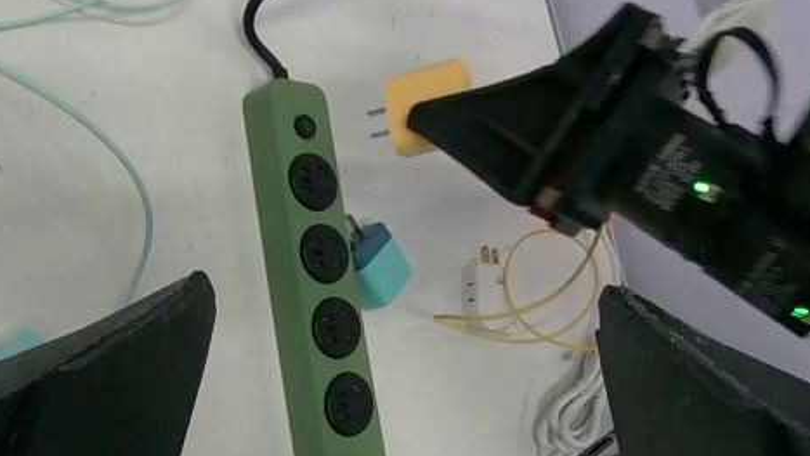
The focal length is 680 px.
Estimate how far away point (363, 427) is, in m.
0.399
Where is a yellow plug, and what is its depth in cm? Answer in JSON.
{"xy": [443, 80], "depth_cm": 33.8}
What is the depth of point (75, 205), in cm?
33.3
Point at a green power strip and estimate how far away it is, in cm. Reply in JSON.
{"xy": [304, 228], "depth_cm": 40.4}
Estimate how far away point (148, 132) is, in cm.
37.1
